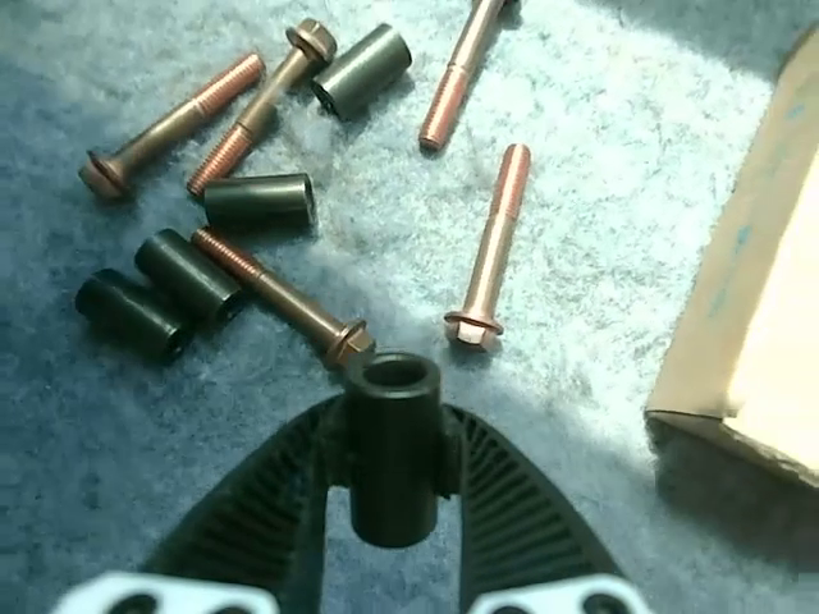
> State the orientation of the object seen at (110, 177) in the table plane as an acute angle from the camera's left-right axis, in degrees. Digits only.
48
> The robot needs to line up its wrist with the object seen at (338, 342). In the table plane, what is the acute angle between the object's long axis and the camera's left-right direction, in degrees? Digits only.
42
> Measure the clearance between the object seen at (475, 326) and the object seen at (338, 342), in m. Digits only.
0.024
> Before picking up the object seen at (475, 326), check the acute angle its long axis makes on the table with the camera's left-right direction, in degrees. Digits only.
70
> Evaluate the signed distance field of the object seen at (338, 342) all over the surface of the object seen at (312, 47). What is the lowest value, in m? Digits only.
0.011
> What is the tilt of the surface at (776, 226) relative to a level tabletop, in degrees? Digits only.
89
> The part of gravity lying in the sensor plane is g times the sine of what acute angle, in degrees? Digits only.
9
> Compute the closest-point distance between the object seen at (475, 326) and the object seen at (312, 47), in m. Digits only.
0.069
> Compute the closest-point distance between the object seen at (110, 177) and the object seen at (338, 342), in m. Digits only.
0.024
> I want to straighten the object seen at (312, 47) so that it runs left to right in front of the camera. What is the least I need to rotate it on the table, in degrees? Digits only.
47
